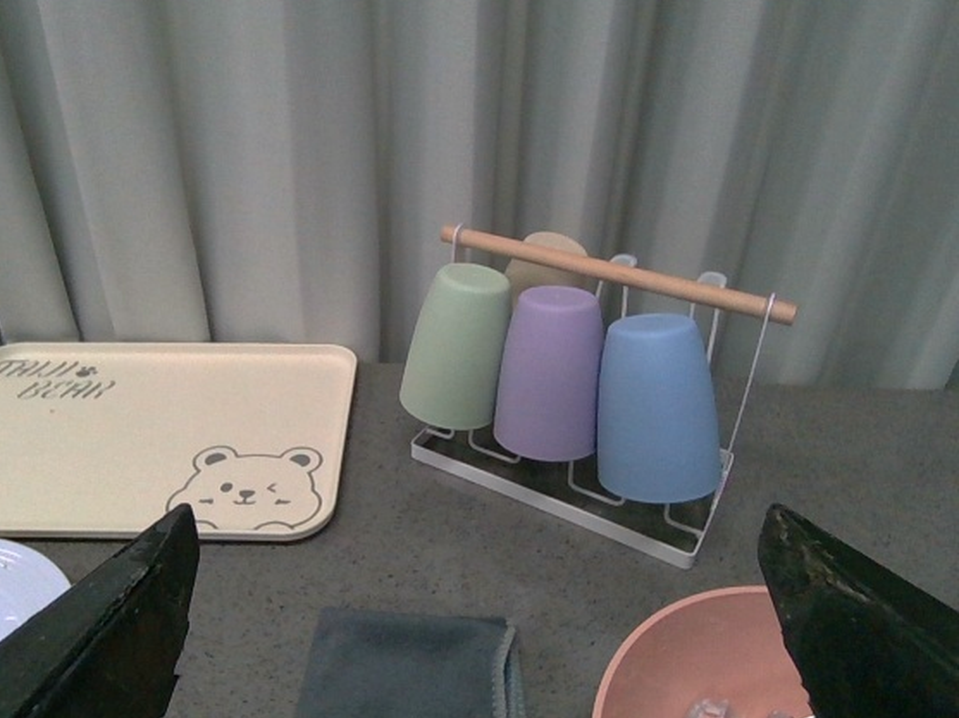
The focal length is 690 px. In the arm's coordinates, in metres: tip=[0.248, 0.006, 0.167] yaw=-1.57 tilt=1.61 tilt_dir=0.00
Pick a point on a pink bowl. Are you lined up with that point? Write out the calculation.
Pink bowl: pixel (667, 679)
Spot straight below the gripper: below the image
Error right in the image ≈ 0.107 m
Error up in the image ≈ 0.134 m
Image right, in the arm's axes = (cos(yaw), sin(yaw)) = (cos(-1.57), sin(-1.57)) = (0.001, -1.000)
Image up, in the arm's axes = (-sin(yaw), cos(yaw)) = (1.000, 0.001)
Move = error right × image right + error up × image up = 0.107 × (0.001, -1.000) + 0.134 × (1.000, 0.001) = (0.134, -0.107) m
Target = tip + move = (0.248, 0.006) + (0.134, -0.107) = (0.382, -0.101) m
Distance to move = √(0.134² + (-0.107)²) = 0.171 m
Lined up (within 0.02 m)? 0.171 ≥ 0.02, so no
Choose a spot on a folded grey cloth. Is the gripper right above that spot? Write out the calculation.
Folded grey cloth: pixel (408, 698)
Spot straight below the gripper: below the image
Error right in the image ≈ -0.013 m
Error up in the image ≈ 0.168 m
Image right, in the arm's axes = (cos(yaw), sin(yaw)) = (cos(-1.57), sin(-1.57)) = (0.001, -1.000)
Image up, in the arm's axes = (-sin(yaw), cos(yaw)) = (1.000, 0.001)
Move = error right × image right + error up × image up = -0.013 × (0.001, -1.000) + 0.168 × (1.000, 0.001) = (0.168, 0.013) m
Target = tip + move = (0.248, 0.006) + (0.168, 0.013) = (0.416, 0.019) m
Distance to move = √(0.168² + 0.013²) = 0.169 m
Lined up (within 0.02 m)? 0.169 ≥ 0.02, so no
